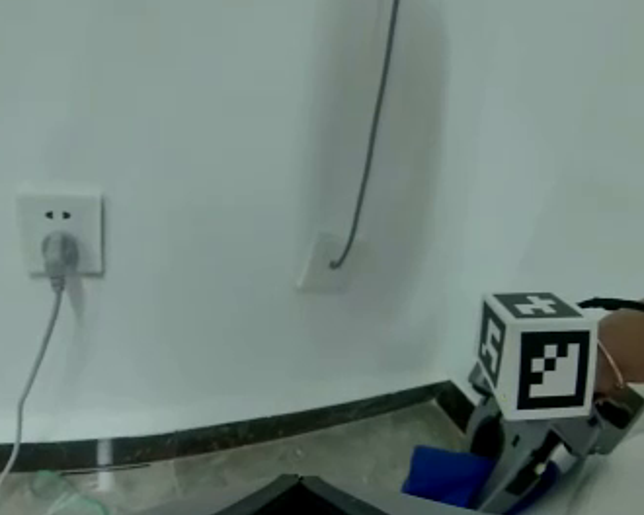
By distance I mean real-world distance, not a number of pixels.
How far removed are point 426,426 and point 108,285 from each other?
833 millimetres

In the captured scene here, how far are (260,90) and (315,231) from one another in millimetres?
178

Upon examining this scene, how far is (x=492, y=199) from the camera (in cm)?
55.8

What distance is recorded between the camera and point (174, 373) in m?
0.37

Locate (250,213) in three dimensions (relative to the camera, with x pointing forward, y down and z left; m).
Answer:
(0.340, -0.052, 0.081)

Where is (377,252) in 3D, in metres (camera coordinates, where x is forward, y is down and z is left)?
(0.465, -0.009, -0.086)

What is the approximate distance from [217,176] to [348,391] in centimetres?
50.9

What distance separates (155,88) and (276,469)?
0.61m

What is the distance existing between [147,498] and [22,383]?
0.27 meters

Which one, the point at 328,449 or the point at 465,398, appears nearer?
the point at 328,449

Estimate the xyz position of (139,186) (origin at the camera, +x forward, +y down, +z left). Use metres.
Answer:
(0.267, -0.079, 0.177)

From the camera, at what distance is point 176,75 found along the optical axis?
246 millimetres

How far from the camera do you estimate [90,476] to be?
1.021ft

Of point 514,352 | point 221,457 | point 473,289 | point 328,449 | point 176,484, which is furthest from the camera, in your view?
point 473,289

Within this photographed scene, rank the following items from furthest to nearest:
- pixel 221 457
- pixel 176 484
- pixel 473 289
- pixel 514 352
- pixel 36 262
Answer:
1. pixel 473 289
2. pixel 221 457
3. pixel 176 484
4. pixel 36 262
5. pixel 514 352

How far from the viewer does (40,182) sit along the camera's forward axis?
213 millimetres

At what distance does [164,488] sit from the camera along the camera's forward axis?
0.35m

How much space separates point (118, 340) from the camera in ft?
1.01

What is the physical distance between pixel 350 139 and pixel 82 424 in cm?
55.0

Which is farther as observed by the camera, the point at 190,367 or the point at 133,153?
the point at 190,367

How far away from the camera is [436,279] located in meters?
0.58

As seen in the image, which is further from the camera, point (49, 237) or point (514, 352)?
point (49, 237)

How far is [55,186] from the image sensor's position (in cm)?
22.3
